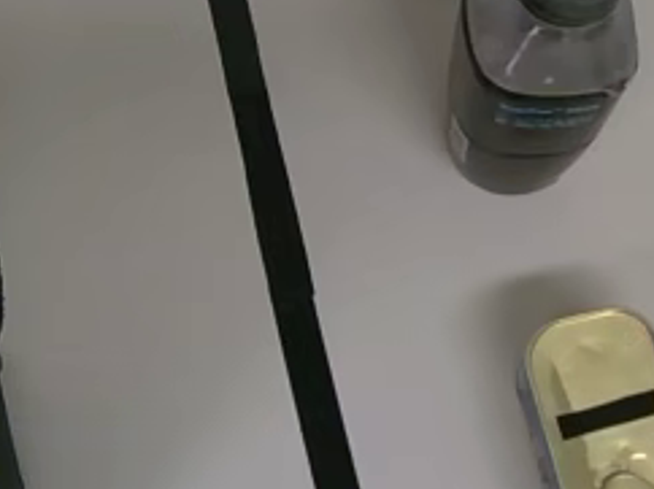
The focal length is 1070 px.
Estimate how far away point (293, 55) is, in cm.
52.7
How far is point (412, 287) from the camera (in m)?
0.48
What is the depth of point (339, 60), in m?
0.53
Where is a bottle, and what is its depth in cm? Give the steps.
Position in the image: (547, 55)
Opposite edges: (455, 51), (636, 51)
Apparent span = 636 − 455 = 181 px
Actual span ≈ 6.8 cm
Distance from the camera = focal length × actual span / apparent span = 1070 × 6.8 / 181 = 40.2 cm
